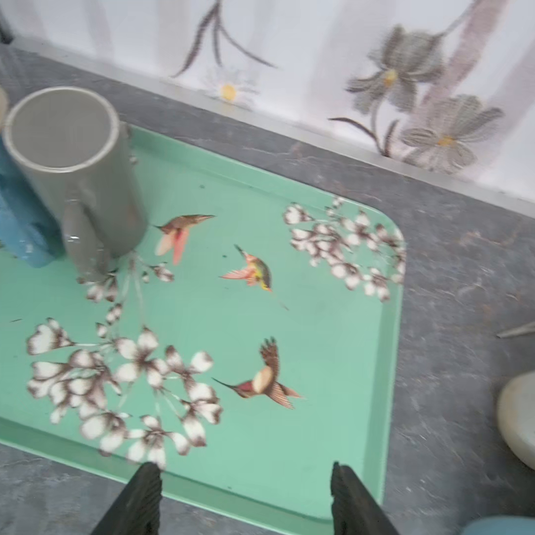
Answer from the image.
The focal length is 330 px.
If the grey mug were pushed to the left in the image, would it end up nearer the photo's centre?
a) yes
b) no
b

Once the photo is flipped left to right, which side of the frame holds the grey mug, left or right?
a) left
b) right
b

